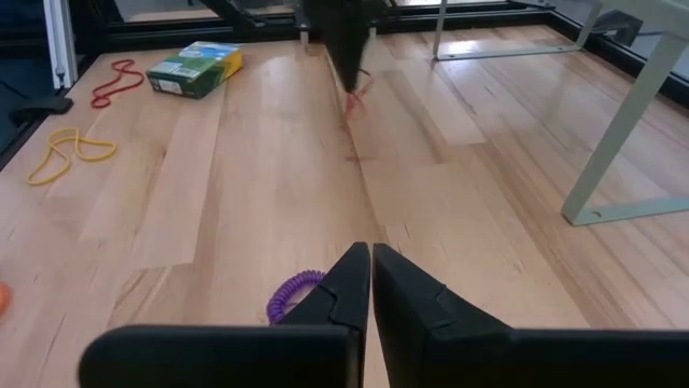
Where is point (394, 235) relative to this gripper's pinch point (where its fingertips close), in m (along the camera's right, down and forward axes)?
(0.030, 0.011, 0.156)

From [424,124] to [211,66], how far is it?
0.265 metres

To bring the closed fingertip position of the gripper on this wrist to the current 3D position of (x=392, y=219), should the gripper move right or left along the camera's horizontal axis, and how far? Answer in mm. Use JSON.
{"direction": "right", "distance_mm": 30}

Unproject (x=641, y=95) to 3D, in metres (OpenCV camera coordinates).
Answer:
(0.178, -0.060, 0.204)

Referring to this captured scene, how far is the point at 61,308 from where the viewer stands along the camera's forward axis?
0.223 m

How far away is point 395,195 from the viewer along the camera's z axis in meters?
0.297

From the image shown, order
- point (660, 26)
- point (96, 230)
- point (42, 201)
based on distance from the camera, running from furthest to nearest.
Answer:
point (42, 201) > point (96, 230) > point (660, 26)

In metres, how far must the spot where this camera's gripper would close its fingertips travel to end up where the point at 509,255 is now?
0.182

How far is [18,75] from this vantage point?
471 mm

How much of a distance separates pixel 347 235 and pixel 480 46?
42.2 cm

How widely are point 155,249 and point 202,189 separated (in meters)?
0.068

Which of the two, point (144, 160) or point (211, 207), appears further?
point (144, 160)

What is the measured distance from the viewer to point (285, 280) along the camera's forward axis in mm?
238

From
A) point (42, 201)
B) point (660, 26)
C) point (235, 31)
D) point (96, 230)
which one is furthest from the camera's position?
point (235, 31)

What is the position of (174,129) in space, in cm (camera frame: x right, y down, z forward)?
(-17.9, -7.2, 37.2)

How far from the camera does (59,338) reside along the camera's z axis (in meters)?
0.209

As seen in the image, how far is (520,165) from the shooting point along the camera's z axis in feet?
1.067

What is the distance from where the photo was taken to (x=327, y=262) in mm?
249

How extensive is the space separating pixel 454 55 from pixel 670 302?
15.46 inches

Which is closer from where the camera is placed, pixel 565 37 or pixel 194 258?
pixel 194 258

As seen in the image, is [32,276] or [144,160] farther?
[144,160]

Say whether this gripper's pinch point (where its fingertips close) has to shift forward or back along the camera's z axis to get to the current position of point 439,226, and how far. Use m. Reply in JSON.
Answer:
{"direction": "forward", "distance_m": 0.162}

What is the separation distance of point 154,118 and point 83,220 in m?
0.153

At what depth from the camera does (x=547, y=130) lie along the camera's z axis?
1.201 ft

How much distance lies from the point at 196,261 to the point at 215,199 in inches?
2.48

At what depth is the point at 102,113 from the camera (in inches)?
15.60

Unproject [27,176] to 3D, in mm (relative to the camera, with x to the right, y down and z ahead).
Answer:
(-290, -19, 318)
